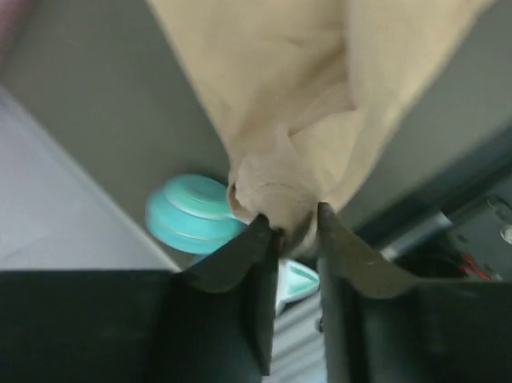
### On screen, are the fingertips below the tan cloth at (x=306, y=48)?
Yes.

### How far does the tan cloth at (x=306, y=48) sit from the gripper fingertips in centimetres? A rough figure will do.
Approx. 19 centimeters.

